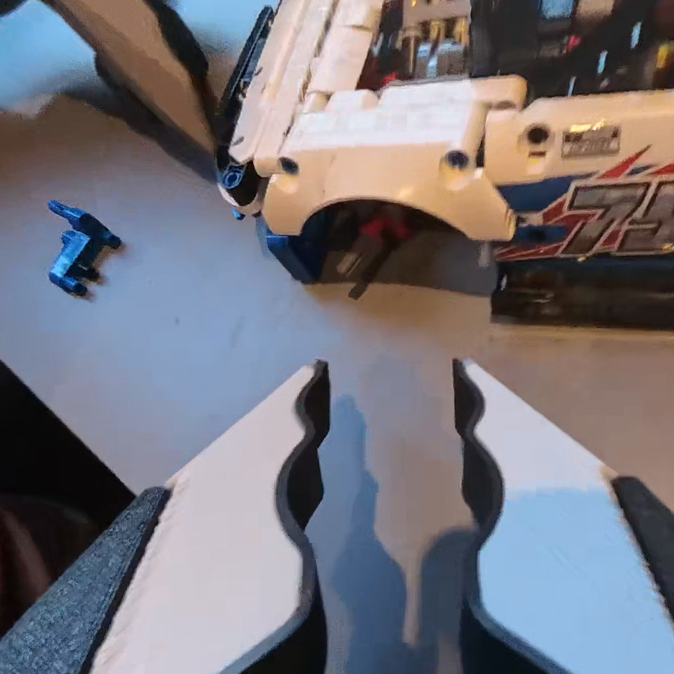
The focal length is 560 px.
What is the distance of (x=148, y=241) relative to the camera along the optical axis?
248mm

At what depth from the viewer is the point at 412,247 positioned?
0.638 feet

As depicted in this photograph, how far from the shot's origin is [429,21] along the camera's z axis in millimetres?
179

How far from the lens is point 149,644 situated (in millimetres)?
66

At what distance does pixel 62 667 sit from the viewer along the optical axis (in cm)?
6.4

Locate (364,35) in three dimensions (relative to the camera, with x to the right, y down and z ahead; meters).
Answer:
(0.010, -0.083, 0.176)

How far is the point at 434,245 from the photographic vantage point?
19.1 cm

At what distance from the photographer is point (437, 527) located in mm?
147

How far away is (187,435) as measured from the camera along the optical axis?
0.643ft

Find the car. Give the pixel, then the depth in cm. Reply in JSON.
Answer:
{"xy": [633, 162], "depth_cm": 12.0}
